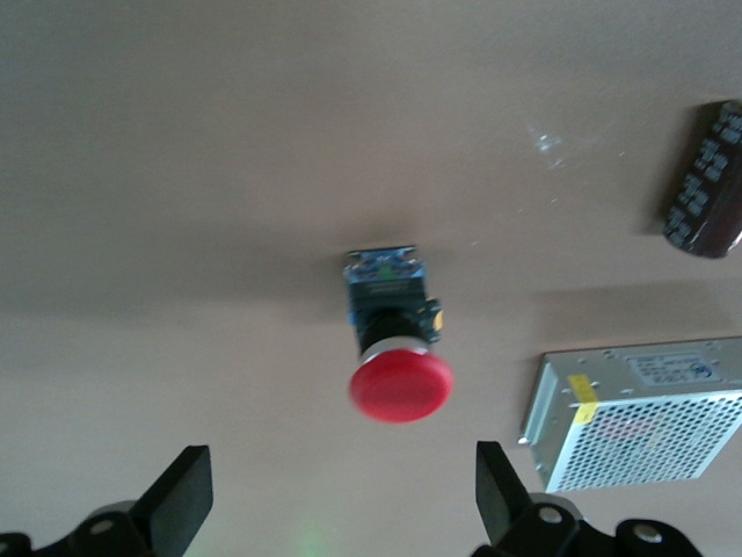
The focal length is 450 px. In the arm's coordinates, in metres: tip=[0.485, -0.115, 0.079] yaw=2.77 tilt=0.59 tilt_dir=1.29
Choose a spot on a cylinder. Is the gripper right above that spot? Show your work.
Cylinder: pixel (707, 181)
Spot straight below the gripper: (342, 297)
Gap right in the picture ≈ 0.157 m
Gap up in the picture ≈ 0.065 m
Picture right, in the arm's axes = (cos(yaw), sin(yaw)) = (cos(2.77), sin(2.77)) = (-0.932, 0.363)
Picture up, in the arm's axes = (-sin(yaw), cos(yaw)) = (-0.363, -0.932)
Move = gap right × picture right + gap up × picture up = 0.157 × (-0.932, 0.363) + 0.065 × (-0.363, -0.932) = (-0.170, -0.004) m
Target = tip + move = (0.485, -0.115) + (-0.170, -0.004) = (0.315, -0.119) m
Length of the move = √((-0.170)² + (-0.004)²) = 0.170 m
Lined up (within 0.02 m)? 0.170 ≥ 0.02, so no
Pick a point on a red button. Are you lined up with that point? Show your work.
Red button: pixel (400, 383)
Spot straight below the gripper: (342, 297)
Gap right in the picture ≈ 0.021 m
Gap up in the picture ≈ 0.021 m, after correcting for the viewing angle (in raw pixels, the point is below the landing spot)
Picture right, in the arm's axes = (cos(yaw), sin(yaw)) = (cos(2.77), sin(2.77)) = (-0.932, 0.363)
Picture up, in the arm's axes = (-sin(yaw), cos(yaw)) = (-0.363, -0.932)
Move = gap right × picture right + gap up × picture up = 0.021 × (-0.932, 0.363) + 0.021 × (-0.363, -0.932) = (-0.027, -0.012) m
Target = tip + move = (0.485, -0.115) + (-0.027, -0.012) = (0.458, -0.127) m
Length of the move = √((-0.027)² + (-0.012)²) = 0.030 m
Lined up (within 0.02 m)? 0.030 ≥ 0.02, so no
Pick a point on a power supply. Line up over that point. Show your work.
Power supply: pixel (639, 412)
Spot straight below the gripper: (342, 297)
Gap right in the picture ≈ 0.162 m
Gap up in the picture ≈ -0.063 m
Picture right, in the arm's axes = (cos(yaw), sin(yaw)) = (cos(2.77), sin(2.77)) = (-0.932, 0.363)
Picture up, in the arm's axes = (-sin(yaw), cos(yaw)) = (-0.363, -0.932)
Move = gap right × picture right + gap up × picture up = 0.162 × (-0.932, 0.363) + (-0.063) × (-0.363, -0.932) = (-0.128, 0.118) m
Target = tip + move = (0.485, -0.115) + (-0.128, 0.118) = (0.357, 0.003) m
Length of the move = √((-0.128)² + 0.118²) = 0.174 m
Lined up to begin with (within 0.02 m)? 0.174 ≥ 0.02, so no
